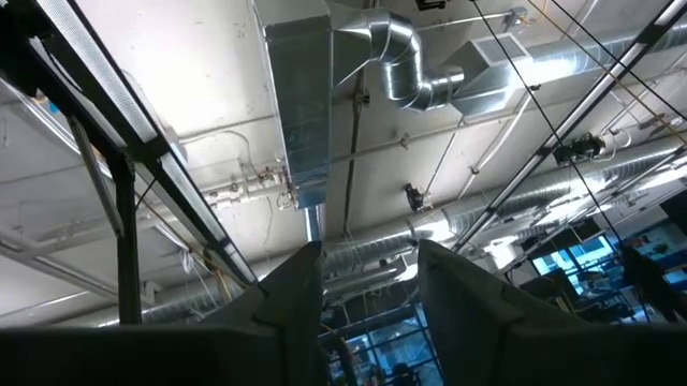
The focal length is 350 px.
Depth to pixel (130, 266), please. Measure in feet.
It's roughly 2.7 feet from the lens.
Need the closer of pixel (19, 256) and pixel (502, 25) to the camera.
Pretty sure it's pixel (502, 25).
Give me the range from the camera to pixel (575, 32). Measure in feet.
Roughly 7.3 feet from the viewpoint.
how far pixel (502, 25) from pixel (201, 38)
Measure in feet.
roughly 5.8 feet
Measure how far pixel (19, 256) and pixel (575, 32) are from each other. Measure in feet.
It comes to 13.6 feet.
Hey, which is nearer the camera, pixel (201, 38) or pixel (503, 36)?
Looks like pixel (201, 38).
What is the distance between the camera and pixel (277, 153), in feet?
That's 8.0 feet.
